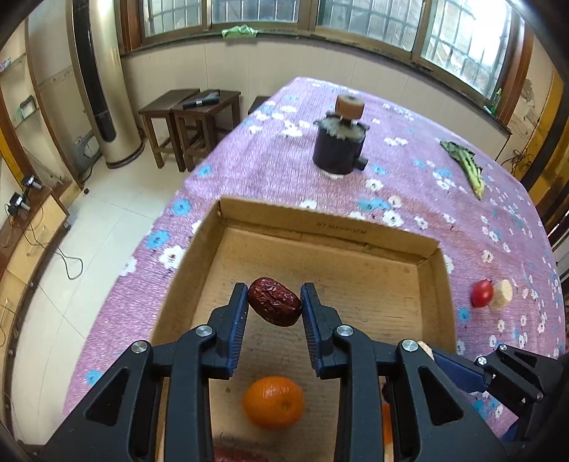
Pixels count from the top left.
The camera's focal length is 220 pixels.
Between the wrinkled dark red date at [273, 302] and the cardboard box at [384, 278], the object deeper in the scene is the cardboard box.
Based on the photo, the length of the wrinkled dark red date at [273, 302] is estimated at 3.1 cm.
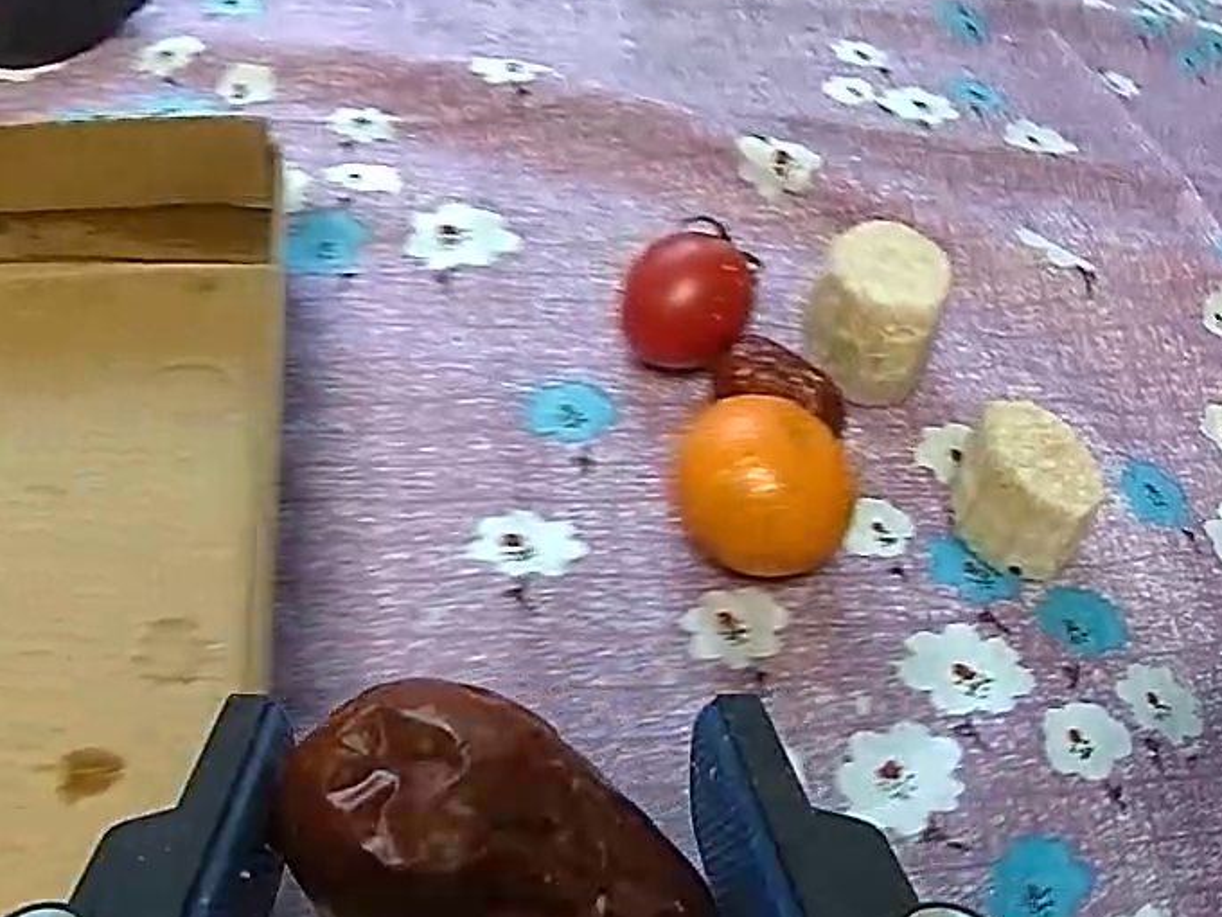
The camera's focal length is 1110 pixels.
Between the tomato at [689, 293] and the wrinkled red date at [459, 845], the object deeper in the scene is the tomato.
